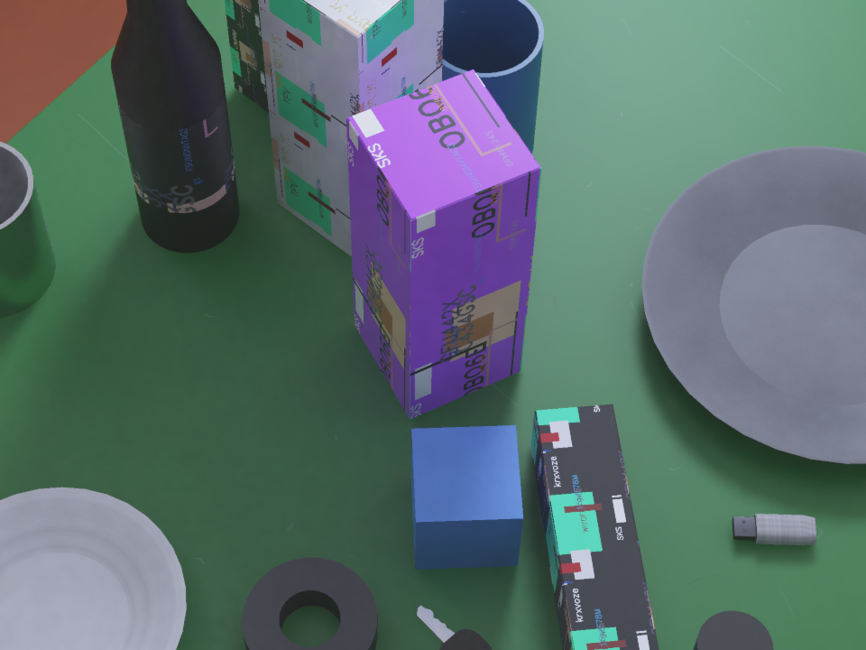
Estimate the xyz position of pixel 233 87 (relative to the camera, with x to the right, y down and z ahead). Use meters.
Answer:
(-0.128, -0.152, 1.181)

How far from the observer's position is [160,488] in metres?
1.022

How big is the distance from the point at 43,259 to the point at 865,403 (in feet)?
1.575

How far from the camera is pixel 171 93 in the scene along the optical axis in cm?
99.1

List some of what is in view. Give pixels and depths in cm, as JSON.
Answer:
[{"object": "block", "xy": [465, 496], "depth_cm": 95.9}, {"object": "USB stick", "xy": [776, 529], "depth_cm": 100.2}]

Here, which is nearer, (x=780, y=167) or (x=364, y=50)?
(x=364, y=50)

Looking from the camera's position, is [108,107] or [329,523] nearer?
[329,523]

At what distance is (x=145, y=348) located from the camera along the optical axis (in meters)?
1.072

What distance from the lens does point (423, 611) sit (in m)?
0.981

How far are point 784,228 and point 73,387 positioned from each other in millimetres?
433

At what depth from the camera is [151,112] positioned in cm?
100.1

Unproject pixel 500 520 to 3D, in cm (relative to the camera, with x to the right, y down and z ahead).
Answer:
(3.5, 10.1, 95.3)

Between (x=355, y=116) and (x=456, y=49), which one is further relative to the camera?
(x=456, y=49)

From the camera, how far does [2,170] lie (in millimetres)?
1071

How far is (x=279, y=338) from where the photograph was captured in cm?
107.7

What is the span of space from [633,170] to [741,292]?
110 mm

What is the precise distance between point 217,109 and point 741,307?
0.326 m

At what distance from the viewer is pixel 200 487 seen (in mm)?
1022
